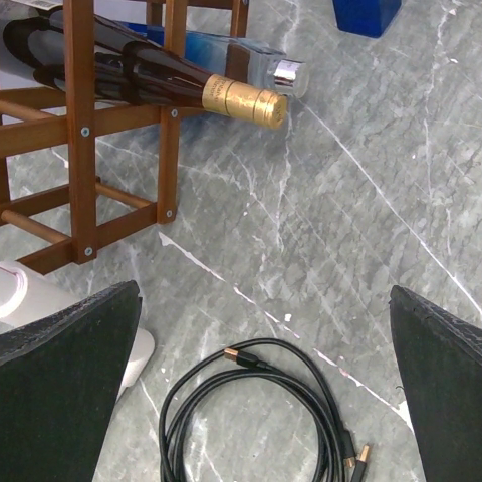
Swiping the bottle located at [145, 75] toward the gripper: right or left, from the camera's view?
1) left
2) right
2)
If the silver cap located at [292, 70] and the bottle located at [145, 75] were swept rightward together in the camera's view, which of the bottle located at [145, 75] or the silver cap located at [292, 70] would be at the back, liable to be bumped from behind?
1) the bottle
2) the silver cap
1)
